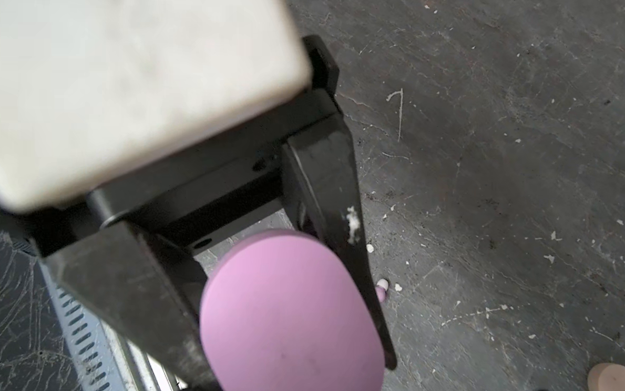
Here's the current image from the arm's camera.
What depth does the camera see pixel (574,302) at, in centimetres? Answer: Around 33 cm.
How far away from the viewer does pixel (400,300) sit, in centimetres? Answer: I'd estimate 36 cm.
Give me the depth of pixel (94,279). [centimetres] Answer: 9 cm, roughly.
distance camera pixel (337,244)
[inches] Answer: Roughly 4 in.
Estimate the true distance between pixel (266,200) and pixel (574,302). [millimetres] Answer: ~366 mm
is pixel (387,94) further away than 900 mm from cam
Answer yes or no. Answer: No
